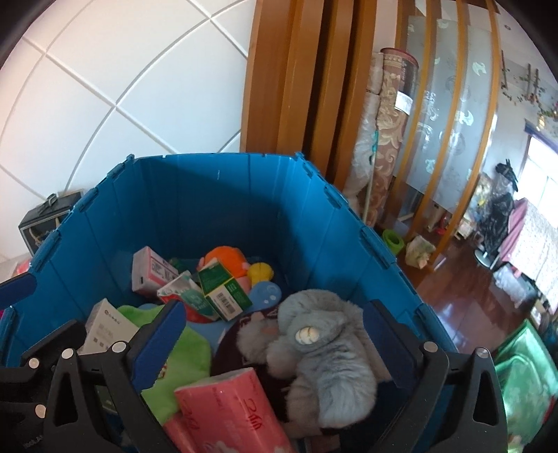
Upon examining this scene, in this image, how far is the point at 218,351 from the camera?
0.771ft

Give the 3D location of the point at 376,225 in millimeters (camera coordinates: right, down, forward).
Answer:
(612, -66, 1199)

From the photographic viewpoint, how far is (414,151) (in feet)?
3.179

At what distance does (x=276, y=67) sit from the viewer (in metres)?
0.524

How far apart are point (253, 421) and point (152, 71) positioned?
806 millimetres

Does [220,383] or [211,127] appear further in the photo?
[211,127]

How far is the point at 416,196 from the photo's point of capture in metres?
1.117

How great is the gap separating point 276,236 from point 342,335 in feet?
1.327

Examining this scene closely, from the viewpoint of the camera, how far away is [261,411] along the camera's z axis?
5.42 inches

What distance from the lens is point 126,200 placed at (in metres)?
0.340

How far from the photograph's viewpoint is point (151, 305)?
295 millimetres

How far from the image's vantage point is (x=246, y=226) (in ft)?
1.766

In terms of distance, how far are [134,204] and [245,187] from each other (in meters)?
0.254

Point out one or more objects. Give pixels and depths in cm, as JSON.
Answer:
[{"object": "crate", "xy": [216, 159], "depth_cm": 43.8}, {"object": "pink tissue pack", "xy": [227, 411], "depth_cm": 12.8}, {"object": "grey plush toy", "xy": [314, 348], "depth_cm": 16.3}]

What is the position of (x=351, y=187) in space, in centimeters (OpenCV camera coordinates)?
(35.7, -22.9, 94.7)

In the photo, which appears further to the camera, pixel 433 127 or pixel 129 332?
pixel 433 127

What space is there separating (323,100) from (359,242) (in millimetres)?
626

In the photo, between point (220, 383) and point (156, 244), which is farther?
point (156, 244)
